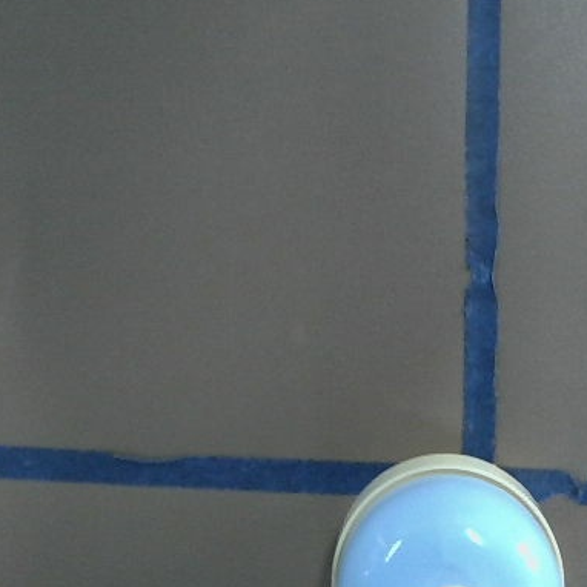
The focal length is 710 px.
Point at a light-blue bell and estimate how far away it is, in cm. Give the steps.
Position in the image: (449, 567)
Endpoints: (334, 553), (560, 553)
Size in the image = 560 − 334 = 226 px
True size ≈ 6.0 cm
Depth = focal length × true size / size in the image = 710 × 6.0 / 226 = 18.8 cm
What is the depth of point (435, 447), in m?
0.210
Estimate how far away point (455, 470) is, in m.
0.194
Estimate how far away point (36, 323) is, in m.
0.217
